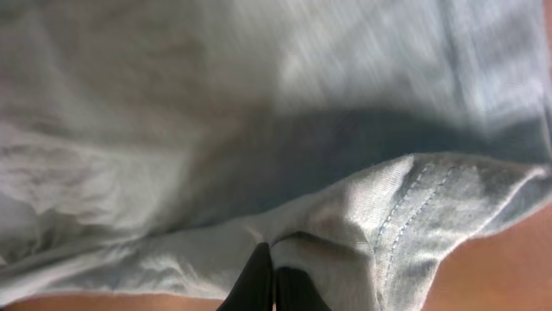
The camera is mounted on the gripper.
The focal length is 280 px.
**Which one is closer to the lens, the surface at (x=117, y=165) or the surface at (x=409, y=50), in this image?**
The surface at (x=409, y=50).

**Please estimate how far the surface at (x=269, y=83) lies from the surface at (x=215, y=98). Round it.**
3 cm.

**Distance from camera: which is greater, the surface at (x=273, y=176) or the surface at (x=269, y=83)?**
The surface at (x=273, y=176).

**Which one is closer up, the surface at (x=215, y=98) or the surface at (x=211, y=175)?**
The surface at (x=215, y=98).

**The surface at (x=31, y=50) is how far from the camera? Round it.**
17 cm.

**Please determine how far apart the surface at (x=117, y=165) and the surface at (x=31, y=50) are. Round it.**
9 cm.

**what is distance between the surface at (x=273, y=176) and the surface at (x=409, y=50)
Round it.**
9 cm.

